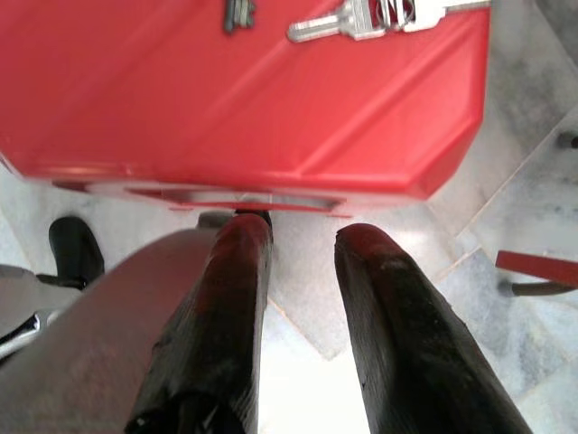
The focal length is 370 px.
1. What's the depth to the spot at pixel (327, 191)?
0.186 m
2. Can you see whether the spot at pixel (313, 274) or the spot at pixel (337, 127) is farther from the camera?
The spot at pixel (313, 274)
3. What's the depth to the spot at pixel (247, 101)?
0.175 m
4. How far is it from the spot at pixel (247, 101) over to the spot at pixel (190, 153)?
0.038 m
5. Could you check which is nearer to the camera, the spot at pixel (460, 250) or the spot at pixel (190, 153)?
The spot at pixel (190, 153)
6. I'd like the distance from the camera to the spot at pixel (514, 236).
0.626 m
